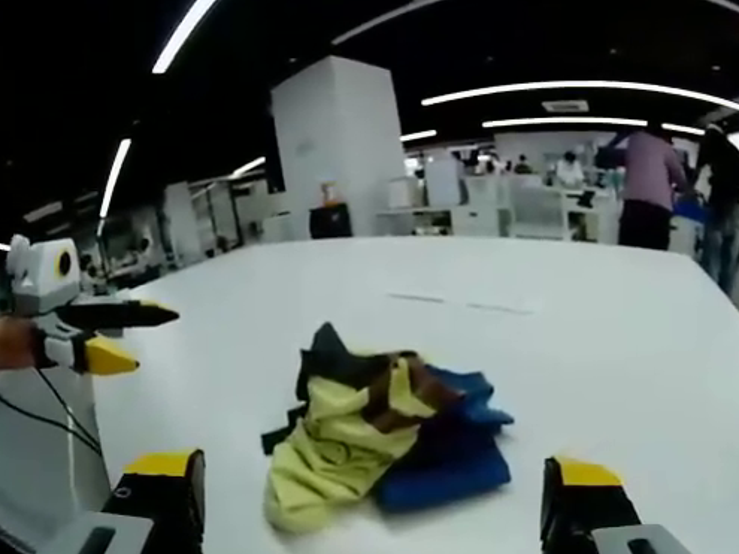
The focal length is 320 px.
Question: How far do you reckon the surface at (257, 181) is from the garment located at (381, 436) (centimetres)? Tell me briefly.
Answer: Best guess: 546 cm.

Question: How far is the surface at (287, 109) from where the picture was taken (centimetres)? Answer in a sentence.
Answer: I'd say 323 cm.

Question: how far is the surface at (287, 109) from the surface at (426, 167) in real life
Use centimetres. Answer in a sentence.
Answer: That's roughly 188 cm.

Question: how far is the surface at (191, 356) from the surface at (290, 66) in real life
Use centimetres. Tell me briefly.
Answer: ~358 cm

